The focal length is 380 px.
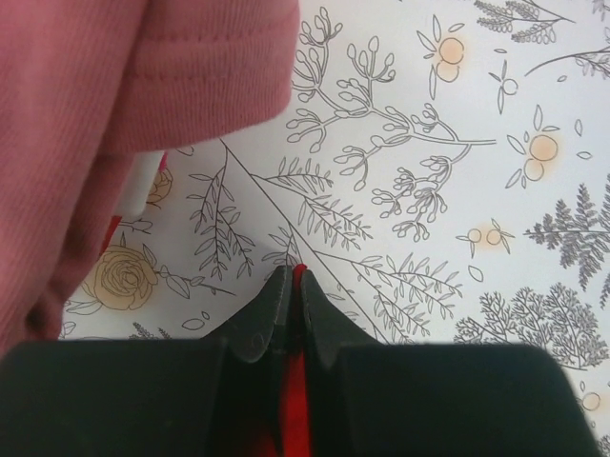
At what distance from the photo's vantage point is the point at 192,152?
146mm

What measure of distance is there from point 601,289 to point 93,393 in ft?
0.682

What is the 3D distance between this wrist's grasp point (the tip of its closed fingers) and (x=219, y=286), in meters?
0.031

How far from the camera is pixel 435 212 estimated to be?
15.7 centimetres

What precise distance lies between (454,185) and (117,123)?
0.445 feet

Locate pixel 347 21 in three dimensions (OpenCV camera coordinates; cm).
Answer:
(2.0, -8.3, 14.6)

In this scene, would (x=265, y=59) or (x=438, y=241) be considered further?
(x=438, y=241)

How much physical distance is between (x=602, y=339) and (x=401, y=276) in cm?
10.2

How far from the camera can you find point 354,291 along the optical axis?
158 millimetres

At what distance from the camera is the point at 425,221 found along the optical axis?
0.517ft

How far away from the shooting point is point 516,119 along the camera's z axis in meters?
0.156

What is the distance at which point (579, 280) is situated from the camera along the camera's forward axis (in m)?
0.167

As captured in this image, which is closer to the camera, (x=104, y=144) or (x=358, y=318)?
(x=104, y=144)

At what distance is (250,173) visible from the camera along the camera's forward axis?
5.87 inches

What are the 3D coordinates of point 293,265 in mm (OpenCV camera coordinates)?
(-2, 14, 155)

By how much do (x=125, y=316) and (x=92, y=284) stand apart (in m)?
0.018

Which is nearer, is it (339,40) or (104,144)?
(104,144)

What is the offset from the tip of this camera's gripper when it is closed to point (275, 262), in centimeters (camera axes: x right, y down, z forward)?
(-0.7, -0.6, 0.5)

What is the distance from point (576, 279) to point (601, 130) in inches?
2.59

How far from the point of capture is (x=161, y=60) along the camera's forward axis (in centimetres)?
5.7

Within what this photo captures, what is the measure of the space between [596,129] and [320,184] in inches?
4.82

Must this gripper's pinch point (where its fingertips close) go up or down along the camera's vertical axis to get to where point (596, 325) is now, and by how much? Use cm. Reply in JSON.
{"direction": "down", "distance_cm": 2.5}

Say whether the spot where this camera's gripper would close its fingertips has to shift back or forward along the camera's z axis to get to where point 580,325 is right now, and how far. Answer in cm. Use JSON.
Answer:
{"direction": "forward", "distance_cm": 2.0}

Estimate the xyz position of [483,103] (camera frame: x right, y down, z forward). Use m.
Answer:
(0.077, -0.054, 0.154)

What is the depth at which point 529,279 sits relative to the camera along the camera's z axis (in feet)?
0.540
